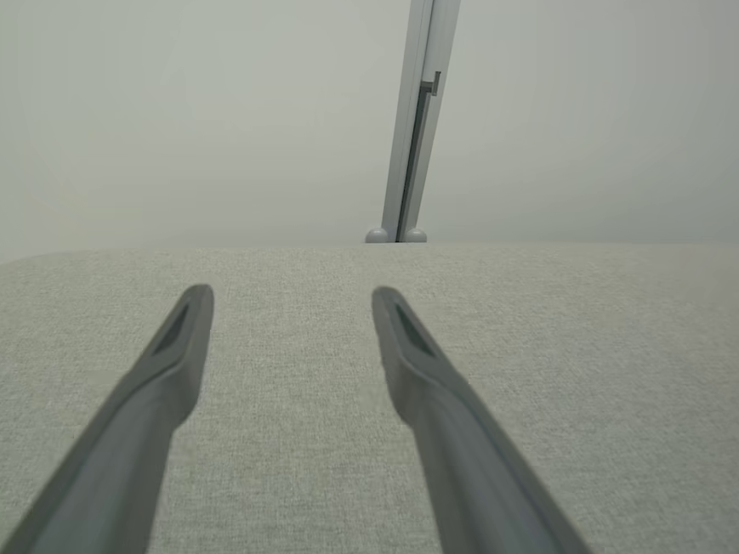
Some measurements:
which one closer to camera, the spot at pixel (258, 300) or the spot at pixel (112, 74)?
the spot at pixel (258, 300)
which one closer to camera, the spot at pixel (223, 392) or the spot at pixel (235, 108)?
the spot at pixel (223, 392)
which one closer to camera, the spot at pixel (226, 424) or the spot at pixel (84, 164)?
the spot at pixel (226, 424)
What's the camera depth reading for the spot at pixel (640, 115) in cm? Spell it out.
seventy-three centimetres
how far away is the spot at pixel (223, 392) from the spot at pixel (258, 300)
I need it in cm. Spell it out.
ten centimetres
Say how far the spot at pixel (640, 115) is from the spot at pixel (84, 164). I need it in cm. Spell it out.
ninety-three centimetres
